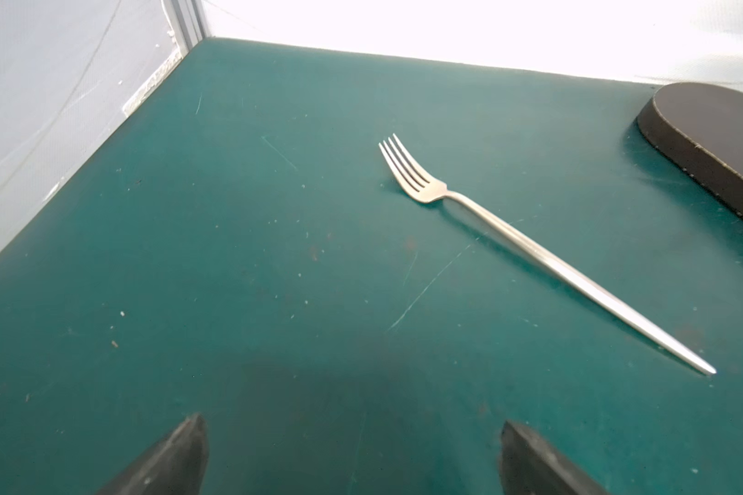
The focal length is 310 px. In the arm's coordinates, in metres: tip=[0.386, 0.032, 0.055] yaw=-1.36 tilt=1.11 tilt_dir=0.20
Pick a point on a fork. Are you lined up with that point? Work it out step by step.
Fork: at (424, 188)
Where the gripper would land if lowered vertically: (352, 464)
Error right in the image: about 0.052 m
Error up in the image: about 0.163 m
Image right, in the arm's axes = (cos(yaw), sin(yaw)) = (cos(-1.36), sin(-1.36)) = (0.209, -0.978)
Image up, in the arm's axes = (-sin(yaw), cos(yaw)) = (0.978, 0.209)
Move = error right * image right + error up * image up = 0.052 * (0.209, -0.978) + 0.163 * (0.978, 0.209) = (0.170, -0.017) m
Goal = tip + move = (0.386, 0.032) + (0.170, -0.017) = (0.556, 0.015) m
Length of the move = sqrt(0.170^2 + (-0.017)^2) = 0.171 m
Lined up (within 0.02 m)? 0.171 >= 0.02, so no
